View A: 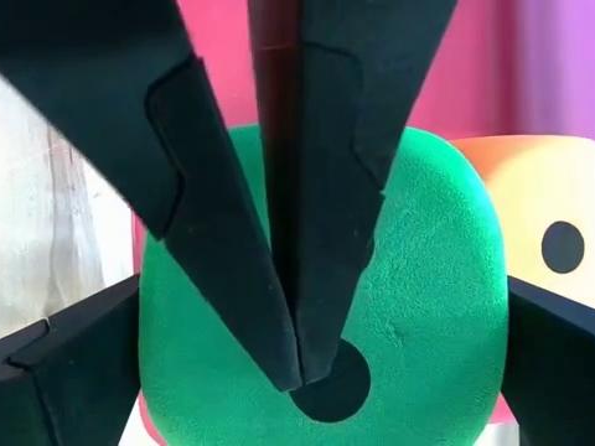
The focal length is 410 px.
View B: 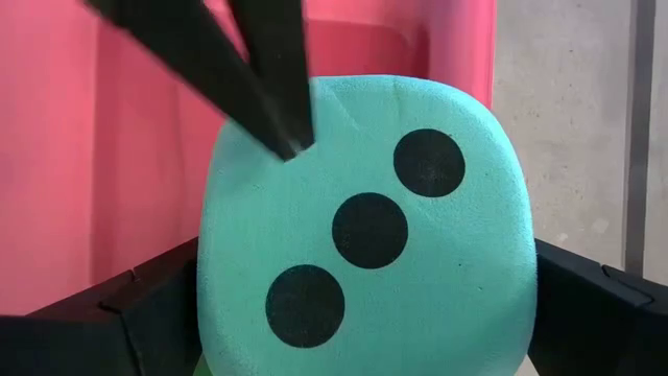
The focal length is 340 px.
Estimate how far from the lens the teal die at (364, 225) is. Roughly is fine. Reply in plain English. Estimated at 7 cm.
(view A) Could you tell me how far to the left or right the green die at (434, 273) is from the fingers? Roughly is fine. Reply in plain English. Estimate: 2 cm to the right.
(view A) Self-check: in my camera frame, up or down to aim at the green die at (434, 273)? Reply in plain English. Up, in its own frame.
